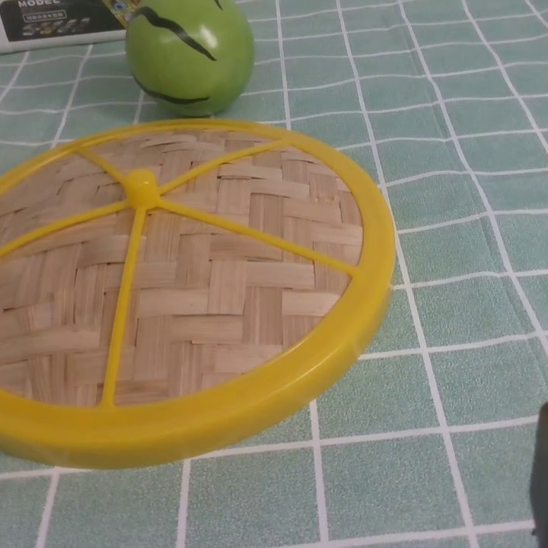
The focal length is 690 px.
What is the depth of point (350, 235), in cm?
31.1
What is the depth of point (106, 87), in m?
0.48
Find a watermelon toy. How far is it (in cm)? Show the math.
Location: (188, 35)
Opposite edges: (126, 58), (253, 58)
Apparent span = 253 - 126 = 127 px
Physical span ≈ 7.5 cm
Distance = focal length * physical span / apparent span = 690 * 7.5 / 127 = 40.7 cm
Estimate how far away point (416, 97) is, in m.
0.44
